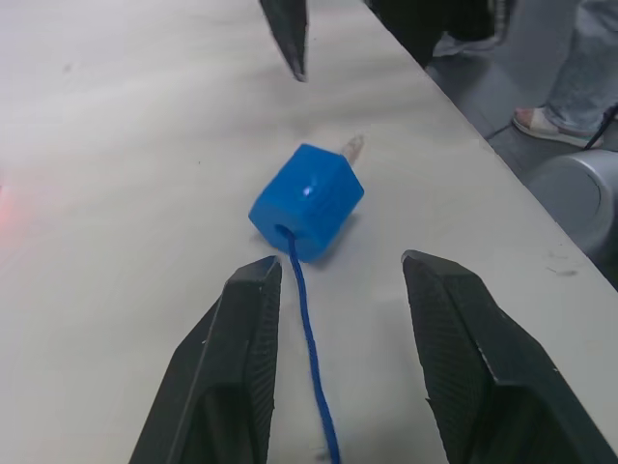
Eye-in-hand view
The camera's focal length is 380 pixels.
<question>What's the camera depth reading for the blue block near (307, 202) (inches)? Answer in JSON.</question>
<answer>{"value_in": 4.6}</answer>
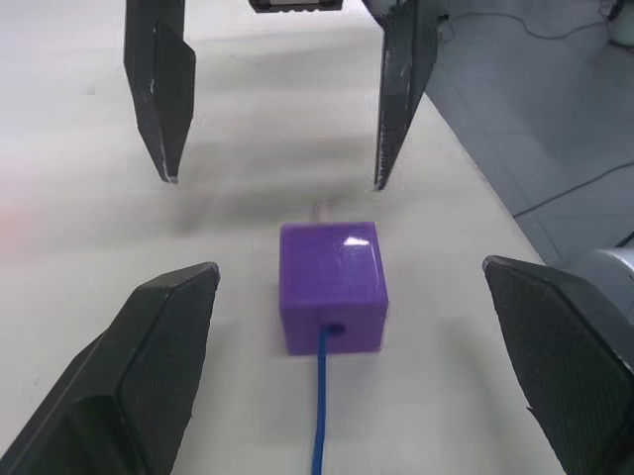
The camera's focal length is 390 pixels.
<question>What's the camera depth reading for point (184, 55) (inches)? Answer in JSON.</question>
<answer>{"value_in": 5.1}</answer>
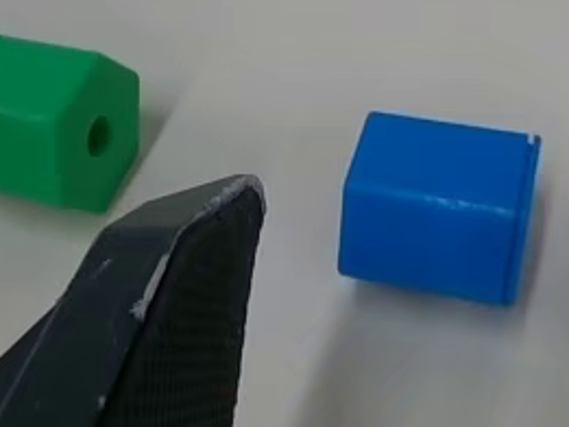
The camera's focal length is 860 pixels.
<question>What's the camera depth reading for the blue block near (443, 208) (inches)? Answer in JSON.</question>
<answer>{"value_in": 5.1}</answer>
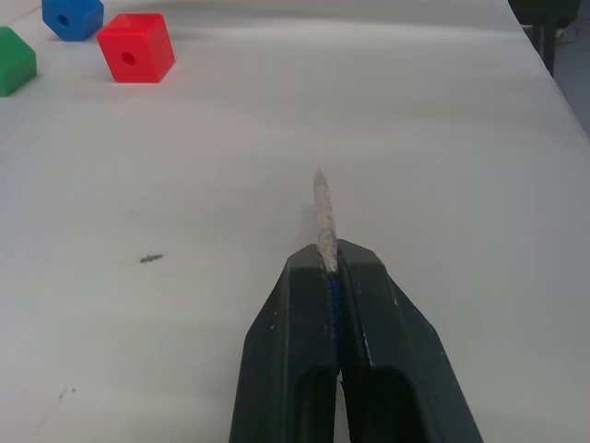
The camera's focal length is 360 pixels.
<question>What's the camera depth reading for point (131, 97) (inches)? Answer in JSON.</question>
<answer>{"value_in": 8.2}</answer>
